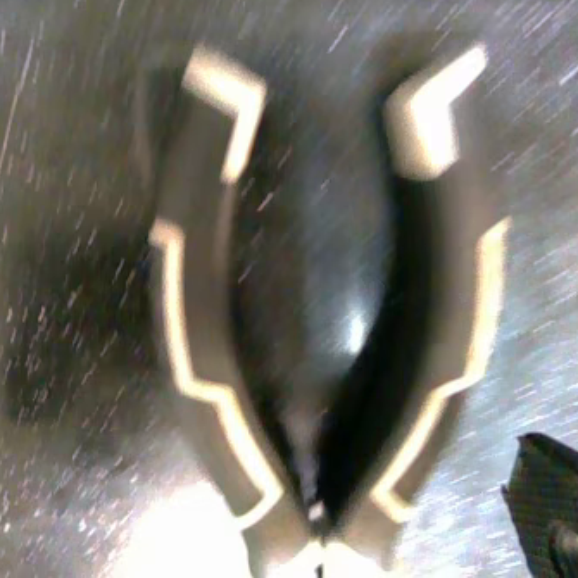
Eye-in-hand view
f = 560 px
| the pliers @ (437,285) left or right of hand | right |
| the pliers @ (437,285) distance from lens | 3.7 inches |
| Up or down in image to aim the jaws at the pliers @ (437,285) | up |
